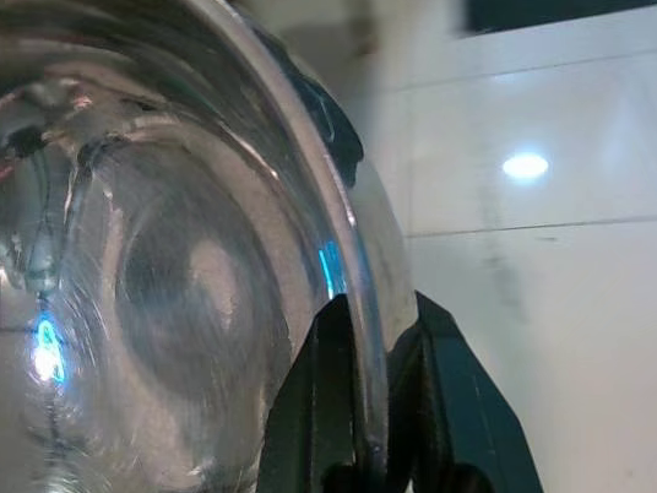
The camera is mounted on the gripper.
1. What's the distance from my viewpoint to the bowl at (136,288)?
136 millimeters.
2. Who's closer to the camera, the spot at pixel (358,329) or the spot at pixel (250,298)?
The spot at pixel (358,329).
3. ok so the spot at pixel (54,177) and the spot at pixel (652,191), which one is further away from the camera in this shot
The spot at pixel (652,191).
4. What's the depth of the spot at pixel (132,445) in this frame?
135 millimeters.
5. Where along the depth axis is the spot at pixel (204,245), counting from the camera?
129 millimeters.
